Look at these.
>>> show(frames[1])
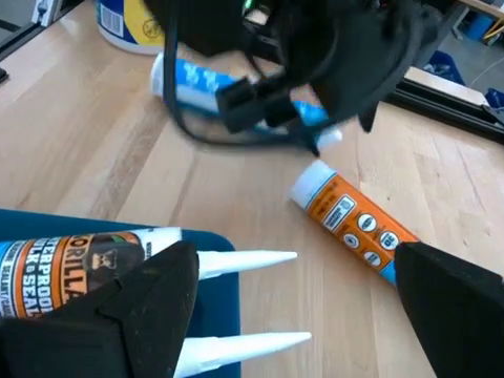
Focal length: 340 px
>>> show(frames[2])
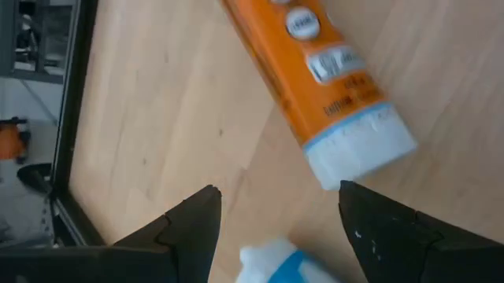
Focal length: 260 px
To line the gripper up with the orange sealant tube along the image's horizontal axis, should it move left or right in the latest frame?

Right

